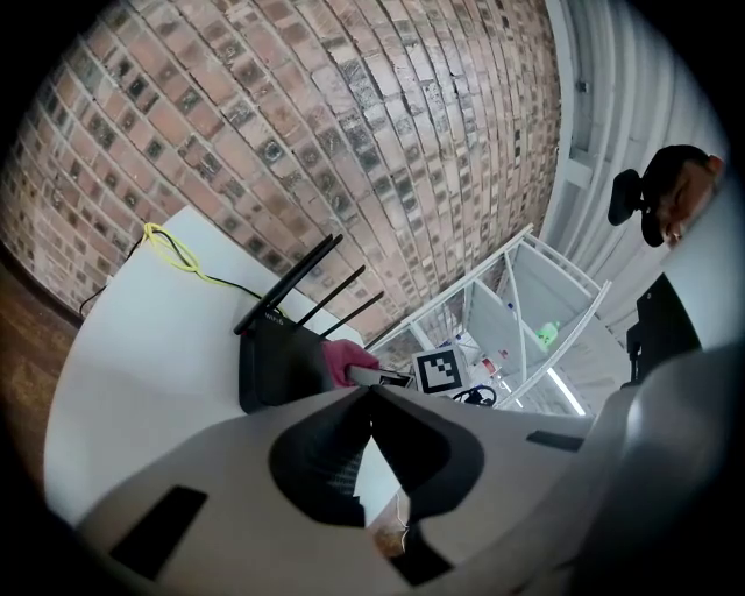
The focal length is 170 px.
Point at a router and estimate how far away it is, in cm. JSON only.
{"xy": [269, 356], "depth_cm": 22.8}
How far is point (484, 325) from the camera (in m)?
1.14
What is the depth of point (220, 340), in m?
0.21
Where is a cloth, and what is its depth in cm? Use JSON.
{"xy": [341, 359], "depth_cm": 29.4}
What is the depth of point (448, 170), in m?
0.48
